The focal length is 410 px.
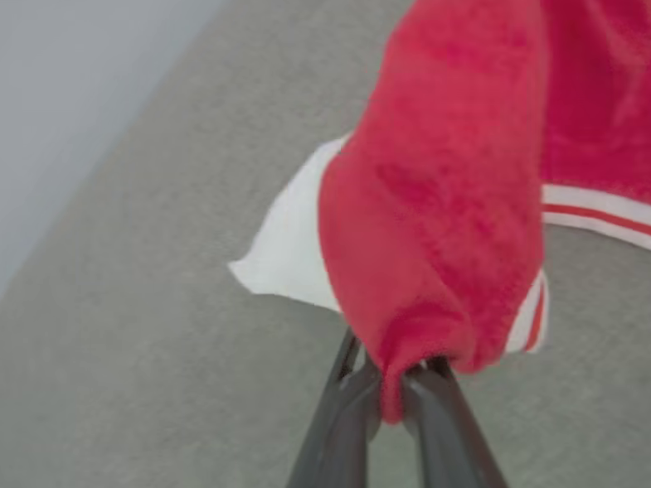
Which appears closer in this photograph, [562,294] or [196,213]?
[562,294]

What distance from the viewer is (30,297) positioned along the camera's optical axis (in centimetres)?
32.1

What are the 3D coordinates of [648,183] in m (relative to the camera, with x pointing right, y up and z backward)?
(0.117, 0.022, -0.133)

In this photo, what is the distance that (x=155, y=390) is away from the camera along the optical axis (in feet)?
0.783

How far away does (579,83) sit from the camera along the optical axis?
142 mm

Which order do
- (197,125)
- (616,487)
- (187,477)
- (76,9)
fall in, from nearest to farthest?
(616,487), (187,477), (197,125), (76,9)

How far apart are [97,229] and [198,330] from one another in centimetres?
11.9

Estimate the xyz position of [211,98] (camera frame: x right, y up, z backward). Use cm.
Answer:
(-6.8, 8.9, -26.6)

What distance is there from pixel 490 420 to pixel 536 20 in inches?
5.84

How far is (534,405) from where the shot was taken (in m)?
0.145

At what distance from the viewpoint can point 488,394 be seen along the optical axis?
154 mm

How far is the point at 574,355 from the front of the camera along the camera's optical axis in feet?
0.465

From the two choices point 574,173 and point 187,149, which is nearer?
point 574,173

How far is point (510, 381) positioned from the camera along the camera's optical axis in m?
0.151

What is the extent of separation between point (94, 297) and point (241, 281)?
0.119 meters

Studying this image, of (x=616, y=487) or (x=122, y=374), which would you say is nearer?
(x=616, y=487)

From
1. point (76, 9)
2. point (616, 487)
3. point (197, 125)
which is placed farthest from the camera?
point (76, 9)

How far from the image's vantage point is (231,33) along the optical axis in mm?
270

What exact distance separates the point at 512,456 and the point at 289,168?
16.9cm

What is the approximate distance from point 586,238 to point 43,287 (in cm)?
34.2

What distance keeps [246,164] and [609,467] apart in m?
0.220

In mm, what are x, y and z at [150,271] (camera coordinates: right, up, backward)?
(-102, -16, -260)

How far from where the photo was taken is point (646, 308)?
0.438 feet
